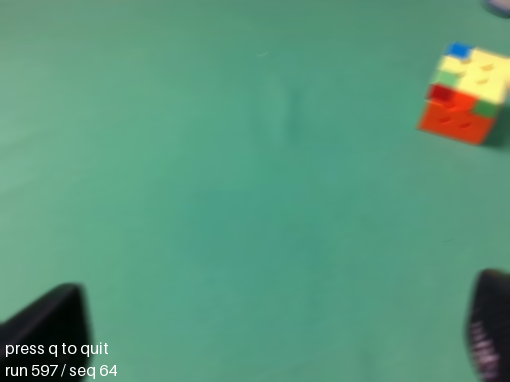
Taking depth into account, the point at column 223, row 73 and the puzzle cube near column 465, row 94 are 216 mm apart.
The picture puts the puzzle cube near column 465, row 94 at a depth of 377 mm.
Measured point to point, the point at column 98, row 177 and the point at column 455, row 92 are 301 mm apart.
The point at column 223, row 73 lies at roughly 463 mm from the camera.
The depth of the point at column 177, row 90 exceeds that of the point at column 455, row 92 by 79 mm.
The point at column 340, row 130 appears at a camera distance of 430 mm.
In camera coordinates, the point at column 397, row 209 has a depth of 396 mm.
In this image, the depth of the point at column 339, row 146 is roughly 423 mm.
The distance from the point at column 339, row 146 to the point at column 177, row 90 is 161 mm.
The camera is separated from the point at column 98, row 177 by 421 mm.
